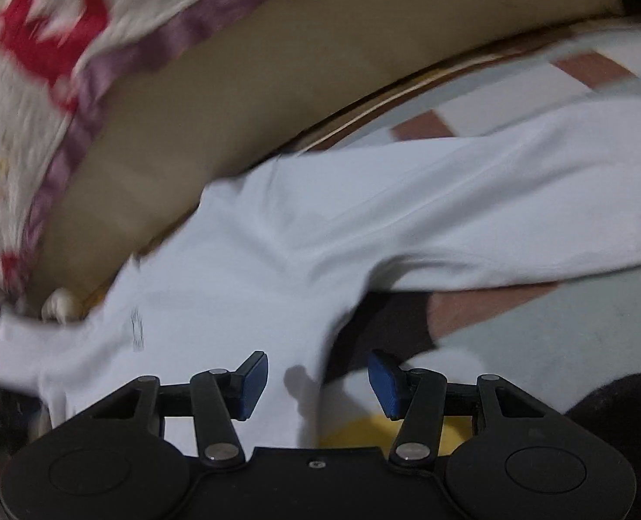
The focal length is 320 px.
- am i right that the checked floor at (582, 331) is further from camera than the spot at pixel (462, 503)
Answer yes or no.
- Yes
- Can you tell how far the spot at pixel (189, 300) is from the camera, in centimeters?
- 27.8 centimeters
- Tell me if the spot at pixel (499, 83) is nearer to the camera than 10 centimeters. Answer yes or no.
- No
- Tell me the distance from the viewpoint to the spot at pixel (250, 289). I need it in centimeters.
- 23.1 centimeters
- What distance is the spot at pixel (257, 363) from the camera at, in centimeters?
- 12.1 centimeters
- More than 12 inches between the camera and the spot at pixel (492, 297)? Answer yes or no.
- No
